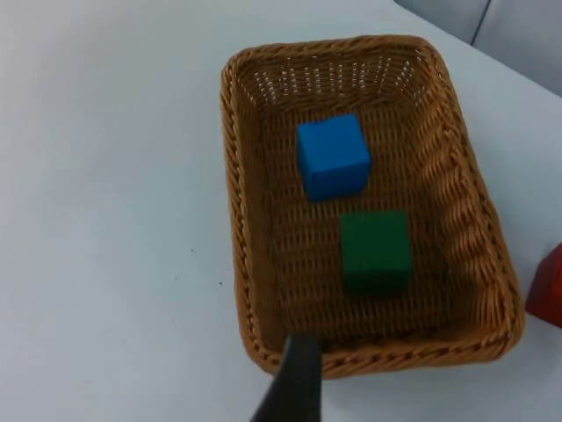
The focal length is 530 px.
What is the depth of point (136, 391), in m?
0.410
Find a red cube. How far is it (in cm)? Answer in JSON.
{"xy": [543, 303], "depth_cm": 40.9}
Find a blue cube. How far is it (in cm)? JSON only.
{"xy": [332, 153], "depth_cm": 42.9}
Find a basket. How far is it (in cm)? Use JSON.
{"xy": [459, 314], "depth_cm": 41.2}
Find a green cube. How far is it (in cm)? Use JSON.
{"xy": [373, 237], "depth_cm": 39.5}
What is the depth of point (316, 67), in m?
0.485
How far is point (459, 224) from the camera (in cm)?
42.4
